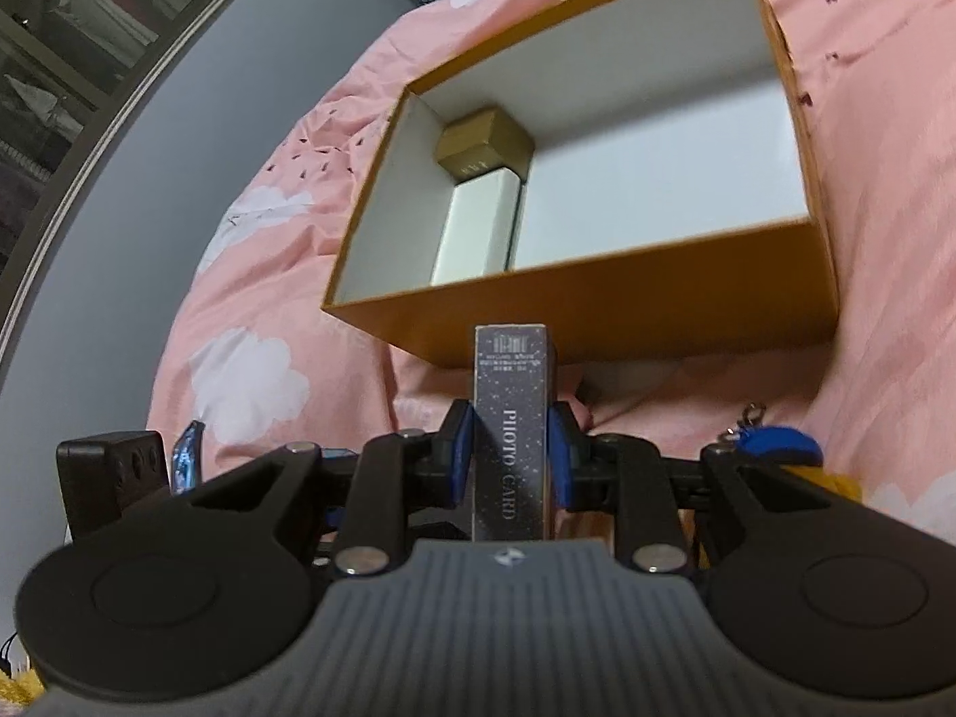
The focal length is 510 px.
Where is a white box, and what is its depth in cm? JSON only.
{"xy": [477, 230], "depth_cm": 40.1}
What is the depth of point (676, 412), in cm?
27.0
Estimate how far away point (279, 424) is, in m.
0.34
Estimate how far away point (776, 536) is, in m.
0.06
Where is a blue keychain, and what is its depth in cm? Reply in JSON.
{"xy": [779, 443], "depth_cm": 18.0}
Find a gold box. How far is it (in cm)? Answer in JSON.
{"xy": [484, 141], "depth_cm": 39.4}
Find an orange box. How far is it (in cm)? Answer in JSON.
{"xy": [609, 311], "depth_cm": 24.5}
